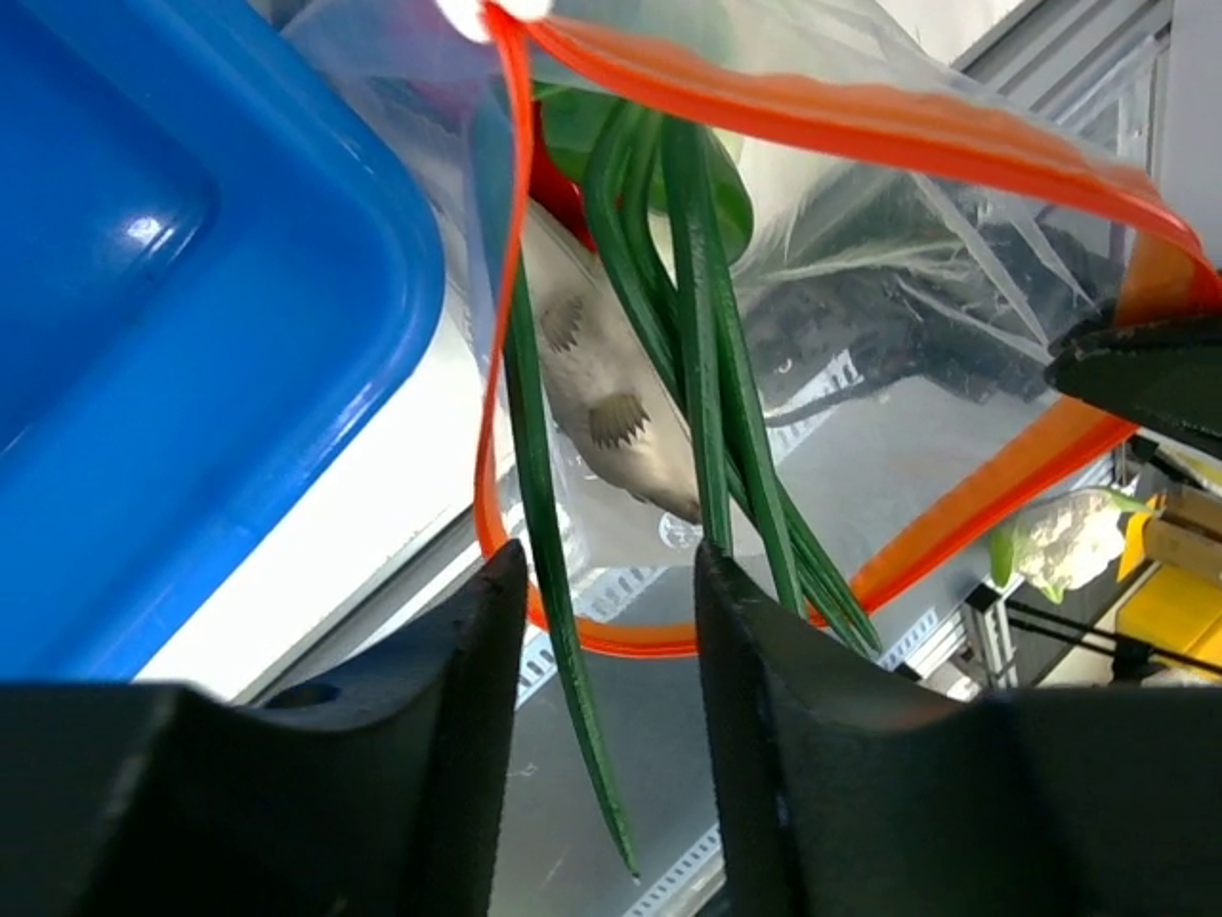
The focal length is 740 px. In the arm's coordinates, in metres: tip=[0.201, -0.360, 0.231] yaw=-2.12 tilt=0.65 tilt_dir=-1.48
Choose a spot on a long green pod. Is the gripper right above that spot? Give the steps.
Long green pod: at (541, 478)
Spot straight below the gripper: (338, 283)
Error right in the image ≈ -0.011 m, ignoring height (the point only appears right of the landing spot because of the viewpoint)
Error up in the image ≈ 0.018 m, ignoring height (the point only appears below the landing spot because of the viewpoint)
Image right, in the arm's axes = (cos(yaw), sin(yaw)) = (cos(-2.12), sin(-2.12)) = (-0.522, -0.853)
Image up, in the arm's axes = (-sin(yaw), cos(yaw)) = (0.853, -0.522)
Move = error right × image right + error up × image up = -0.011 × (-0.522, -0.853) + 0.018 × (0.853, -0.522) = (0.021, 0.000) m
Target = tip + move = (0.201, -0.360) + (0.021, 0.000) = (0.222, -0.360) m
Distance to move = √(0.021² + 0.000²) = 0.021 m
Lined up (within 0.02 m)? 0.021 ≥ 0.02, so no
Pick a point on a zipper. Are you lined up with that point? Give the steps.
Zipper: at (841, 121)
Spot straight below the gripper: (338, 283)
Error right in the image ≈ 0.014 m
Error up in the image ≈ 0.079 m
Image right, in the arm's axes = (cos(yaw), sin(yaw)) = (cos(-2.12), sin(-2.12)) = (-0.522, -0.853)
Image up, in the arm's axes = (-sin(yaw), cos(yaw)) = (0.853, -0.522)
Move = error right × image right + error up × image up = 0.014 × (-0.522, -0.853) + 0.079 × (0.853, -0.522) = (0.060, -0.053) m
Target = tip + move = (0.201, -0.360) + (0.060, -0.053) = (0.261, -0.413) m
Distance to move = √(0.060² + (-0.053)²) = 0.080 m
Lined up (within 0.02 m)? 0.080 ≥ 0.02, so no
